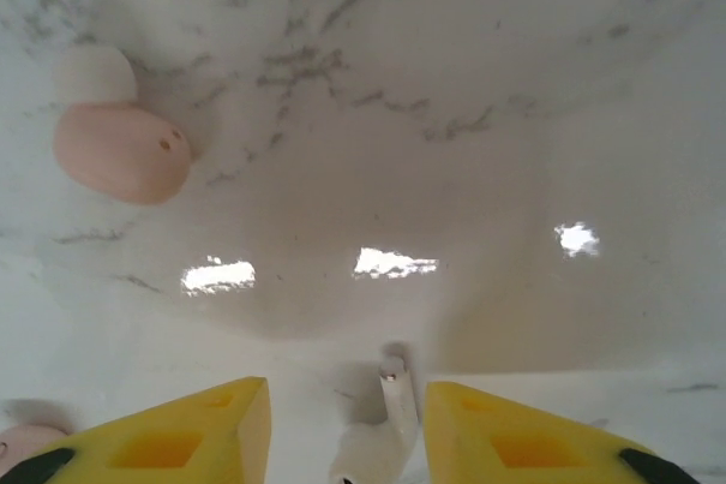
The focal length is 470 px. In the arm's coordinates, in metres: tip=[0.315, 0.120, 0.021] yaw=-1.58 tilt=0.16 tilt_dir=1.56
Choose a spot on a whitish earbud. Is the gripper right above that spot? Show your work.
Whitish earbud: pixel (373, 453)
Going straight down, the gripper lands at: (358, 362)
Error right in the image ~ 0.004 m
Error up in the image ~ -0.015 m
Image right, in the arm's axes = (cos(yaw), sin(yaw)) = (cos(-1.58), sin(-1.58)) = (-0.009, -1.000)
Image up, in the arm's axes = (-sin(yaw), cos(yaw)) = (1.000, -0.009)
Move = error right * image right + error up * image up = 0.004 * (-0.009, -1.000) + (-0.015) * (1.000, -0.009) = (-0.015, -0.004) m
Target = tip + move = (0.315, 0.120) + (-0.015, -0.004) = (0.300, 0.116) m
Length of the move = sqrt((-0.015)**2 + (-0.004)**2) = 0.016 m
Lined up (within 0.02 m)? 0.016 < 0.02, so yes
